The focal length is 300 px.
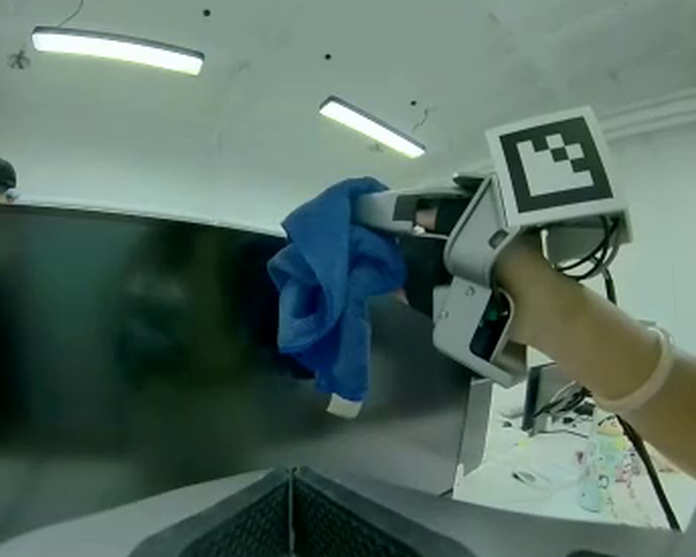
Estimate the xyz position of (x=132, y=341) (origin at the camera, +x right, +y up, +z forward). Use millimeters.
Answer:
(-164, -45, 194)

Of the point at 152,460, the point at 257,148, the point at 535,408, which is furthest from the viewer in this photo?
the point at 257,148

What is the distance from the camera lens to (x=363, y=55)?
251.2 cm

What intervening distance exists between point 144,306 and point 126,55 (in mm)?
2371

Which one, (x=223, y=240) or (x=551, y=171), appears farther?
(x=223, y=240)

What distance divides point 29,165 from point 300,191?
2961 mm

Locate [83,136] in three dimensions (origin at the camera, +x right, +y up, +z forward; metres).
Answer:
(-2.512, 1.532, 2.257)

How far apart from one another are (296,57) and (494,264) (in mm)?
3049

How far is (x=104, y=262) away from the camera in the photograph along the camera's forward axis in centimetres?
18.6

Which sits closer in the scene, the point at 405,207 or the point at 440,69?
the point at 405,207

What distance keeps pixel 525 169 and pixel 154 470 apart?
0.339 meters

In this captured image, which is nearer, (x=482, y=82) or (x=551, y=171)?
(x=551, y=171)

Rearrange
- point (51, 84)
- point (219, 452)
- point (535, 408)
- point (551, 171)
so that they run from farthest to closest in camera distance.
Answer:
point (51, 84) → point (535, 408) → point (219, 452) → point (551, 171)

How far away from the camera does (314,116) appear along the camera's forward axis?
3.179 m

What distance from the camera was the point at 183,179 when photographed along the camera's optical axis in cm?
286.0

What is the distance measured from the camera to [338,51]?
2.447 m

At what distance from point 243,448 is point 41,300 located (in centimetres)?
21.3

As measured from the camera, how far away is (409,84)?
282.9cm

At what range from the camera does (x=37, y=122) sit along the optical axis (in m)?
1.966

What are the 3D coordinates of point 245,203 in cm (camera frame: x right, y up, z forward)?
(-110.9, 85.8, 326.1)

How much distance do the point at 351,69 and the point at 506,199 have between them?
3133mm

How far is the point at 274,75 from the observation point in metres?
2.611

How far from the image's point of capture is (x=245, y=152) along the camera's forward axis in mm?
3280
